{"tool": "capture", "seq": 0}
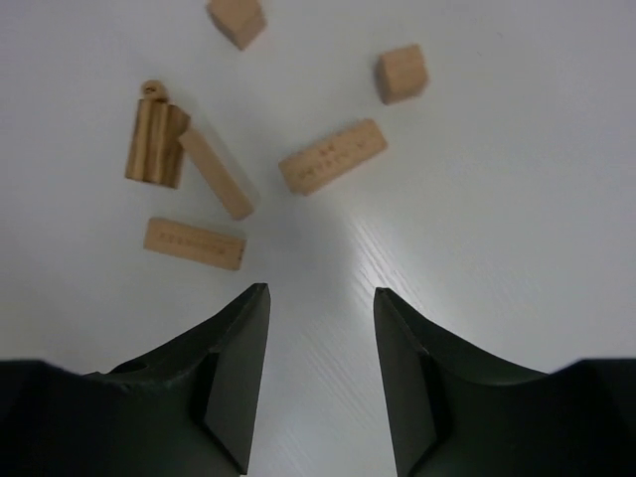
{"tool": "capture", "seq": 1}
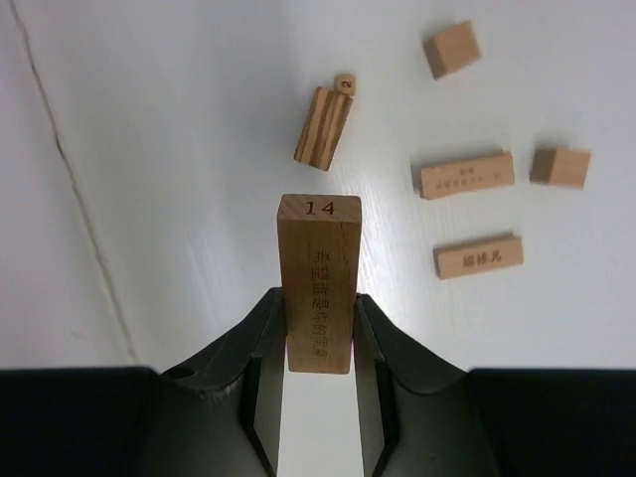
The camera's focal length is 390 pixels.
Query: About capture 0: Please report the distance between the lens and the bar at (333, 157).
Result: Roughly 28.3 cm.
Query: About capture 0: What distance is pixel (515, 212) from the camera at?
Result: Somewhere near 31.0 cm.
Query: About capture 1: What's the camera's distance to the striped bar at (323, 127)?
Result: The striped bar at (323, 127) sits about 30.1 cm away.
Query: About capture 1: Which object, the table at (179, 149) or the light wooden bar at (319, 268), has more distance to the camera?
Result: It would be the table.
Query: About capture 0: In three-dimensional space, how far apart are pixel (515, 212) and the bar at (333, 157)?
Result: 15.3 cm or so.
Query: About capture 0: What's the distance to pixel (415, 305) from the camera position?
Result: Maybe 31.2 cm.
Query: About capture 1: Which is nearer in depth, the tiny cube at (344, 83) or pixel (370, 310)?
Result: Pixel (370, 310), I think.
